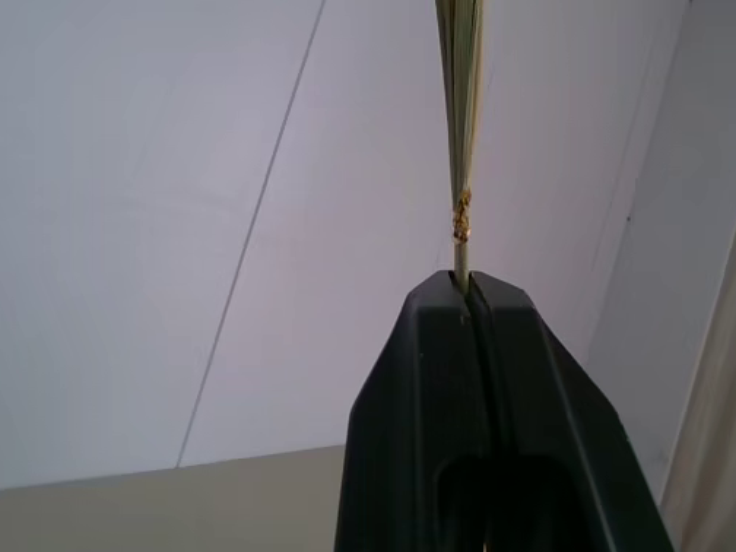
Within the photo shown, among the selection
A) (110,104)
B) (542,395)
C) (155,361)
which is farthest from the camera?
(155,361)

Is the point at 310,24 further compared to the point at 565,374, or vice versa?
the point at 310,24

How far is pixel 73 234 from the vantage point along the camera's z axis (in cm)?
50.0

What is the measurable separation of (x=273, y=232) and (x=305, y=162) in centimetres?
9.0

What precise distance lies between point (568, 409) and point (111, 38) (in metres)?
0.520

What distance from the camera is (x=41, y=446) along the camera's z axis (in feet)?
1.742

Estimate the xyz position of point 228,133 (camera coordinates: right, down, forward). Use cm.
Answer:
(-14.1, -14.5, 58.7)

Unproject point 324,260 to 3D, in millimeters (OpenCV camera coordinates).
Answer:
(-54, -20, 747)

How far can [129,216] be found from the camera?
53.5 centimetres

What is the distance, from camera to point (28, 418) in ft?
1.686

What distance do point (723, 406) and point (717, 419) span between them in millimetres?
32

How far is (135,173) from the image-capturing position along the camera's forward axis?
52.7 centimetres

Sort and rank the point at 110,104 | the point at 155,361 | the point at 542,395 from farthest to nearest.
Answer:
1. the point at 155,361
2. the point at 110,104
3. the point at 542,395

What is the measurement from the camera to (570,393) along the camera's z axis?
6.6 centimetres

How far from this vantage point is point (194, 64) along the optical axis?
537 mm

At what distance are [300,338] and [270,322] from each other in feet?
0.198

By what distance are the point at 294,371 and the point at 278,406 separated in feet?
0.161

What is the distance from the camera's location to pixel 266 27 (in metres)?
0.580

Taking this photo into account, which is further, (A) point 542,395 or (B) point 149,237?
(B) point 149,237

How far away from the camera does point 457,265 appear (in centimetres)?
9.5

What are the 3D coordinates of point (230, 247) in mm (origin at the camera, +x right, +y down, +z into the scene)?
(-148, -31, 630)

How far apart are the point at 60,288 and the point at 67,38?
206mm

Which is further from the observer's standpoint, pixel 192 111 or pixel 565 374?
pixel 192 111
